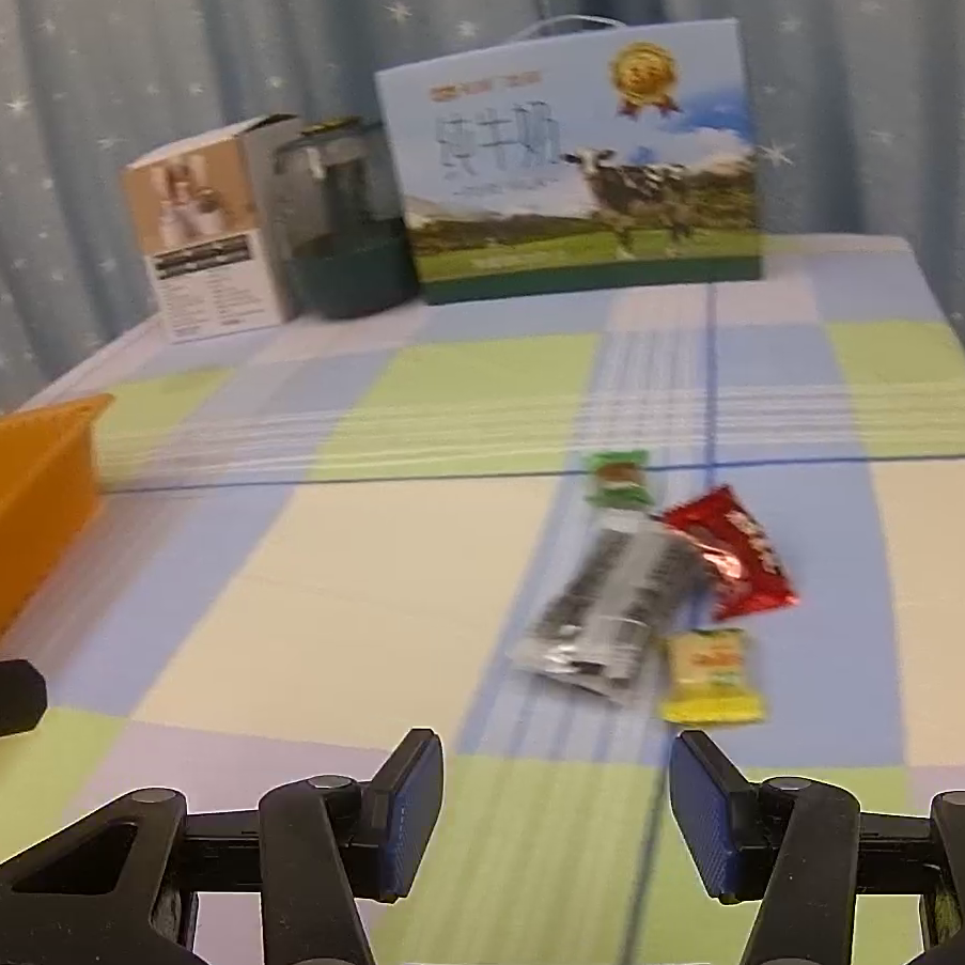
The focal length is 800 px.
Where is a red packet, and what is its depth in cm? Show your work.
Position in the image: (732, 553)
Endpoints: (700, 496), (758, 614)
Size in the image = √((758 - 700)² + (614 - 496)²) = 131 px
True size ≈ 5.0 cm
Distance from the camera = focal length · true size / size in the image = 800 · 5.0 / 131 = 30.5 cm
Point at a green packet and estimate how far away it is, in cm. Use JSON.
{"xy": [618, 478], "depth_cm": 35.6}
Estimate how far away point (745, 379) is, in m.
0.430
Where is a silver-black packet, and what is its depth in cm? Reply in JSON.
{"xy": [612, 615], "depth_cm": 26.9}
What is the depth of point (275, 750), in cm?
27.1
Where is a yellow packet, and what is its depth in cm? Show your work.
Position in the image: (714, 663)
Endpoints: (669, 680), (754, 677)
Size in the image = √((754 - 669)² + (680 - 677)²) = 85 px
True size ≈ 2.8 cm
Distance from the camera = focal length · true size / size in the image = 800 · 2.8 / 85 = 26.4 cm
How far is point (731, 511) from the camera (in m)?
0.299
